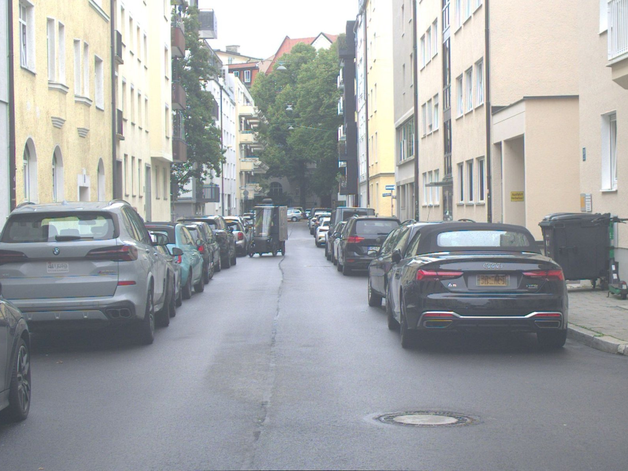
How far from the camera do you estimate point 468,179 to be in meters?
44.0

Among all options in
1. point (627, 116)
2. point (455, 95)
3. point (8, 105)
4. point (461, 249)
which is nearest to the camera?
point (461, 249)

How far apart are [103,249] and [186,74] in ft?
189

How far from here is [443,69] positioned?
51.1 metres

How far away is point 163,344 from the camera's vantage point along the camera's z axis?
1624 centimetres

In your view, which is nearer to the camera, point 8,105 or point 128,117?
point 8,105

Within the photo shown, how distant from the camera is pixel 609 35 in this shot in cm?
2397

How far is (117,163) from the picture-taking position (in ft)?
147

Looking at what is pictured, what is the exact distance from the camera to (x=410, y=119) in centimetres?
6851

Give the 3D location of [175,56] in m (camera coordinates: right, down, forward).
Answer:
(-6.29, -8.08, 61.07)

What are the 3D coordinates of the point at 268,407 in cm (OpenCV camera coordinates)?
(-35, 132, 1041)

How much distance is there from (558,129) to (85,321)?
1790 centimetres

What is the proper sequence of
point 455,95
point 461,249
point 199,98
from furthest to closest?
point 199,98 → point 455,95 → point 461,249

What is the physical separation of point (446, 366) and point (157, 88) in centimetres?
4545

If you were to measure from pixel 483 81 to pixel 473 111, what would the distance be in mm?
2396

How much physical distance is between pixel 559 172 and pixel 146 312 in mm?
17368

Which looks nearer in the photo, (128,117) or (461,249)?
(461,249)

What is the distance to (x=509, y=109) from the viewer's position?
35970 millimetres

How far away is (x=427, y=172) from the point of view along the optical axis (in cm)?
5901

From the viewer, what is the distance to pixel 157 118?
57.2m

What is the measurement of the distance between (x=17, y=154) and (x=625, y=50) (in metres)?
13.8

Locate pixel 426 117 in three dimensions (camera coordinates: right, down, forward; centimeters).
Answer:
(477, -496, 5695)

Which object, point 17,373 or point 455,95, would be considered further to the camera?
point 455,95
